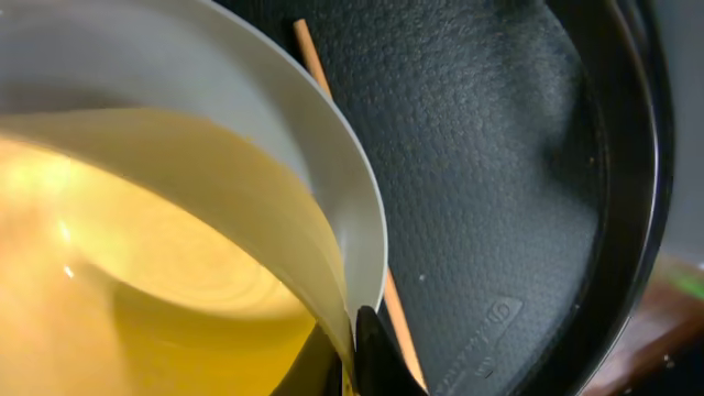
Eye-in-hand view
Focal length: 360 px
Query: Tell me how far into the scene the spot at x=307, y=153 sits, measured from the camera. Give it in millimeters.
Result: 126
Query: Could you tell me how far apart the spot at x=251, y=310 and the spot at x=34, y=162 really are? Give it in millimeters.
Result: 86
Query: Between the spot at x=37, y=201 and the spot at x=307, y=153, what's the distance? Give it in millimeters.
Result: 89
Query: Not the pixel distance, the real one: how far is the spot at x=121, y=351 from the spot at x=497, y=114? Give it in millimeters.
Result: 176
Query: The spot at x=121, y=351 is less than 53 millimetres from camera, true? (yes/no)
Result: No
Query: Checking: how far is the spot at x=263, y=136 from my camera right now? Give it in millimeters.
Result: 122
Query: I want to know how far the spot at x=34, y=162 is from the camera. Give it in millimeters.
Result: 112
